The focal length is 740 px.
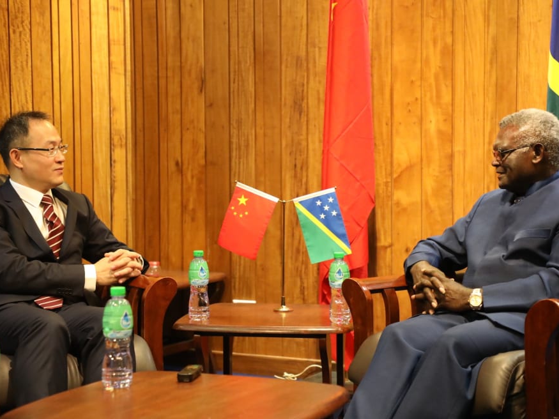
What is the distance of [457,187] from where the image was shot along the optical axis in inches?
138

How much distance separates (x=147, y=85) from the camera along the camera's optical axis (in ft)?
13.6

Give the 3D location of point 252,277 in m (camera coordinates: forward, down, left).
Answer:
(3.96, 0.37, 0.14)

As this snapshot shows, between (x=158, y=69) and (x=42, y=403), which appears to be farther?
(x=158, y=69)

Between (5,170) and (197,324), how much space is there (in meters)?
1.26

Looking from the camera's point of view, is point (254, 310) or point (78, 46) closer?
point (254, 310)

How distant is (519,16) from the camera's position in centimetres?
335

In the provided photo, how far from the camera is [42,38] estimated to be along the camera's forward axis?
357cm

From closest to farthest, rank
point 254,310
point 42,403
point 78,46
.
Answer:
point 42,403
point 254,310
point 78,46

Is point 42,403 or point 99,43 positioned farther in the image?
point 99,43

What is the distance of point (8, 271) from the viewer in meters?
2.57

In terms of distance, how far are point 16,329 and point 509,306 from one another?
5.23ft

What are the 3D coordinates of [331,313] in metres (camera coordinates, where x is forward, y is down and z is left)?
(2.96, 0.42, -0.21)

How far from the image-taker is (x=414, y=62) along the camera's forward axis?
3.55 meters

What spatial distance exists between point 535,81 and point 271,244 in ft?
5.03

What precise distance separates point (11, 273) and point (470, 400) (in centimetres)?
159

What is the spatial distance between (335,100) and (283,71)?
1.65 feet

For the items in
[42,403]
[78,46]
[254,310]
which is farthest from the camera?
[78,46]

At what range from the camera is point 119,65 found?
4084mm

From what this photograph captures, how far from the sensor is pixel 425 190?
3565 mm

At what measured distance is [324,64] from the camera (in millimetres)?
3731

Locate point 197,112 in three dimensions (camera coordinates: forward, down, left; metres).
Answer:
(4.06, -0.54, 0.46)

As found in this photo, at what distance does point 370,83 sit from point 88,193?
1597 mm
